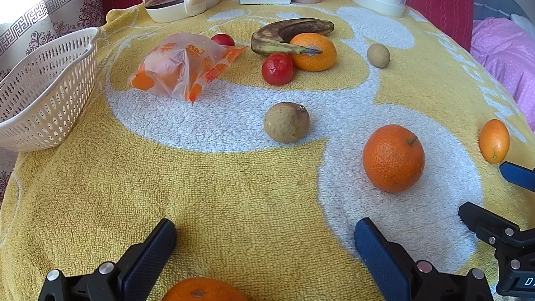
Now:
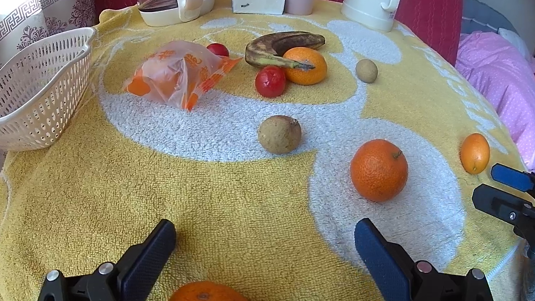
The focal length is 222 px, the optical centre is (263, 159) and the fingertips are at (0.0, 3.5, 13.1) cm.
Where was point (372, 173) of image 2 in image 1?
[386, 161]
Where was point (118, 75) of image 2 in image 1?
[125, 72]
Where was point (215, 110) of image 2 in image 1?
[221, 101]
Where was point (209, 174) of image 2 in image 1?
[213, 166]
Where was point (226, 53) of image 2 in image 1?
[232, 43]
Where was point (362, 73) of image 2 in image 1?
[374, 58]
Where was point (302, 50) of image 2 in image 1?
[309, 36]
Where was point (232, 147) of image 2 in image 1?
[238, 137]
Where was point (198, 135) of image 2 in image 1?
[203, 127]
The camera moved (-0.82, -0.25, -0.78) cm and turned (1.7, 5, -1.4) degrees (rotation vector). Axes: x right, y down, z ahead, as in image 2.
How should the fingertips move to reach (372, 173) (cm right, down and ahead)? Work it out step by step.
Match in image 1: (386, 161)
Lens distortion: too large to triangulate
Depth ≈ 12.1 cm
Right of the camera ≈ 6.6 cm
Down from the camera ≈ 0.9 cm
From the fingertips = (right, down, depth) − fingertips = (6.6, 0.9, 12.1) − (0.0, 3.5, 13.1) = (6.6, -2.6, -1.0) cm
Would closing now pinch that exact spot? no
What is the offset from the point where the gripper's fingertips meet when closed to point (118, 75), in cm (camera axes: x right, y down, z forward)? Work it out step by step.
Match in image 1: (125, 72)
Lens distortion: too large to triangulate
Depth ≈ 20.2 cm
Right of the camera ≈ -16.6 cm
Down from the camera ≈ -9.6 cm
From the fingertips = (right, down, depth) − fingertips = (-16.6, -9.6, 20.2) − (0.0, 3.5, 13.1) = (-16.6, -13.1, 7.1) cm
Would closing now pinch that exact spot? no
